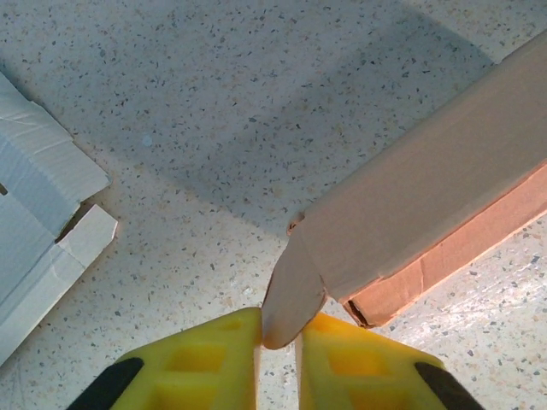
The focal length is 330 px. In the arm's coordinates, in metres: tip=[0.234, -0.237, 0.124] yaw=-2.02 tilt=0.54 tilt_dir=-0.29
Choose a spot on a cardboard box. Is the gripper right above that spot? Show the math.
Cardboard box: pixel (48, 175)
Where the gripper would land: (277, 326)
Offset right in the image ≈ -0.157 m
Offset up in the image ≈ 0.060 m
Image right, in the arm's axes = (cos(yaw), sin(yaw)) = (cos(-2.02), sin(-2.02)) = (-0.434, -0.901)
Image up, in the arm's axes = (-sin(yaw), cos(yaw)) = (0.901, -0.434)
Move = offset right × image right + offset up × image up = -0.157 × (-0.434, -0.901) + 0.060 × (0.901, -0.434) = (0.122, 0.115) m
Goal = tip + move = (0.234, -0.237) + (0.122, 0.115) = (0.356, -0.122) m
Distance to move = √(0.122² + 0.115²) = 0.168 m
Lined up (within 0.02 m)? 0.168 ≥ 0.02, so no
